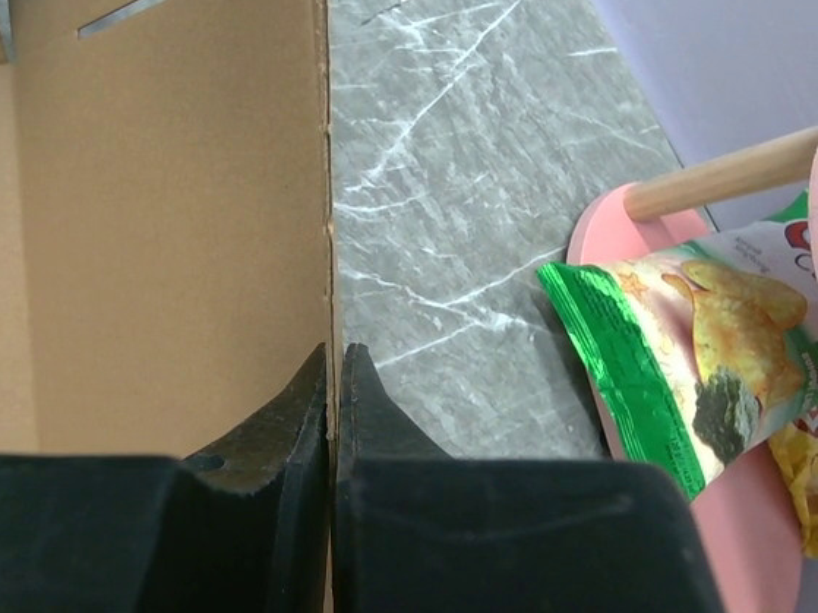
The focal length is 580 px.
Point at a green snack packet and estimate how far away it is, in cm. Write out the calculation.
Location: (692, 334)
Edges: (675, 247), (734, 458)
Apparent size = sqrt((734 - 675)**2 + (458 - 247)**2) = 219 px
True size ~ 14.6 cm
Depth = focal length * true size / apparent size = 580 * 14.6 / 219 = 38.7 cm
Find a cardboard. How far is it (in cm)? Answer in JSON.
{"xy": [107, 230], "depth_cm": 21.3}
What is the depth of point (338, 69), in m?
0.39
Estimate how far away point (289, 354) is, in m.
0.17
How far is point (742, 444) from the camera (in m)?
0.36
